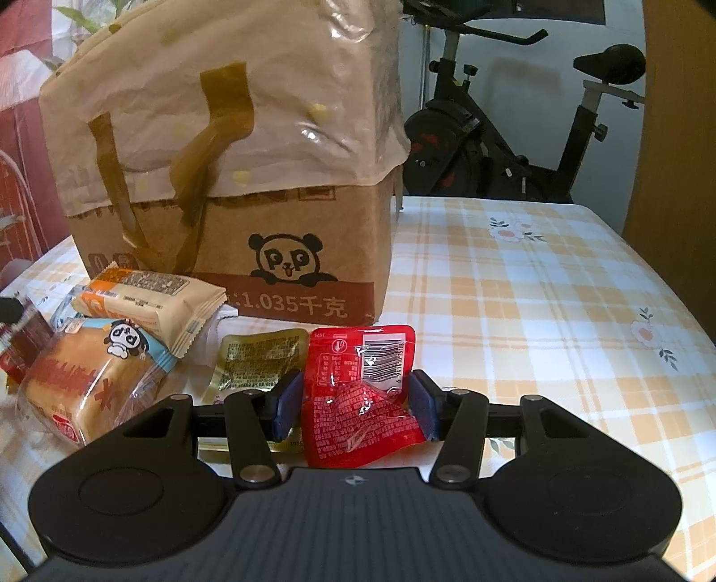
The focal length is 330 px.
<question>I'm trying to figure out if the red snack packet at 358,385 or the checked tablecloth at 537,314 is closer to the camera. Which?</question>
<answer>The red snack packet</answer>
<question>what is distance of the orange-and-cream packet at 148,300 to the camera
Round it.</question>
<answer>17 cm</answer>
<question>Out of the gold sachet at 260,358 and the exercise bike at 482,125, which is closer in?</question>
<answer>The gold sachet</answer>
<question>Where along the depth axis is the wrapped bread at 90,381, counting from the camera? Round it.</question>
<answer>13 cm</answer>
